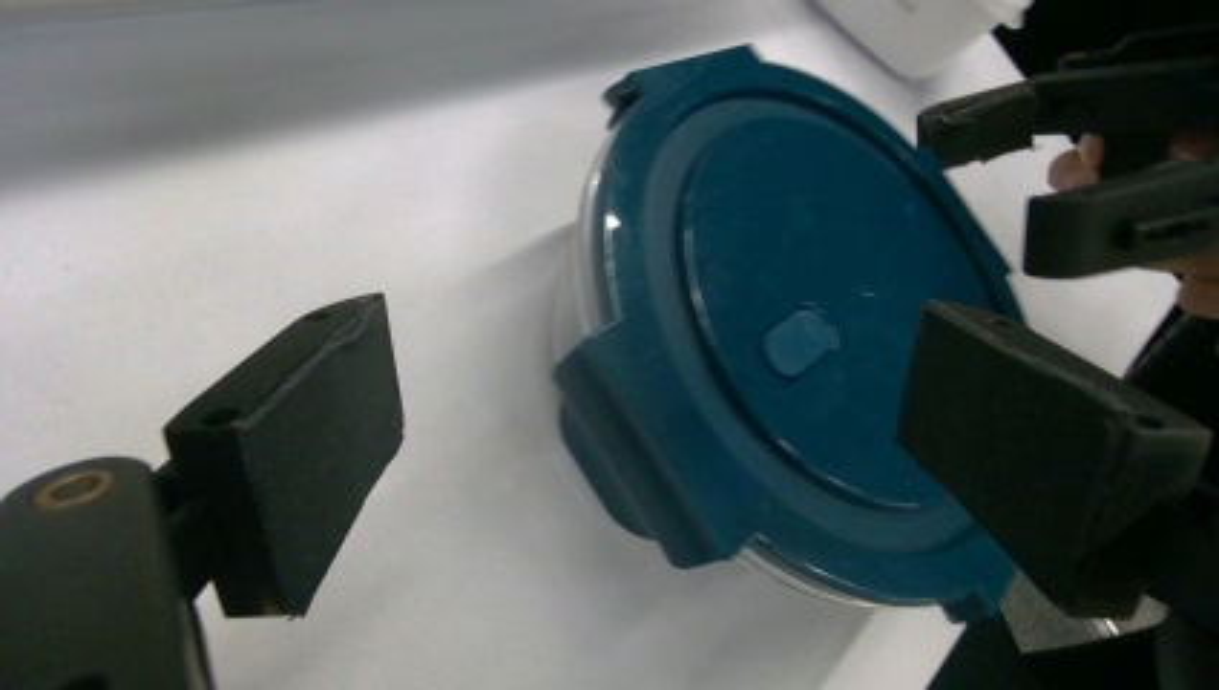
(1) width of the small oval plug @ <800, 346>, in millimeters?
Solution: 11
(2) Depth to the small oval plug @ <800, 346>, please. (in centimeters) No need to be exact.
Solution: 14
